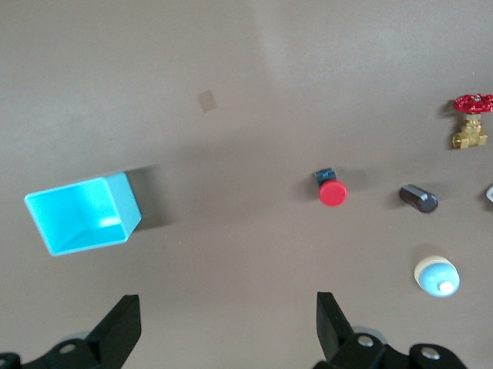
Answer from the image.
I need to center on the red button. Shift left or right? Tell me briefly.
Right, no doubt.
How much does the wrist need to advance for the fingertips to be even with the red button? Tell me briefly.
0.251 m forward.
What vertical offset, in the gripper frame, lies between the red button and the gripper's approach axis? Tell me briefly.
0.034 m up.
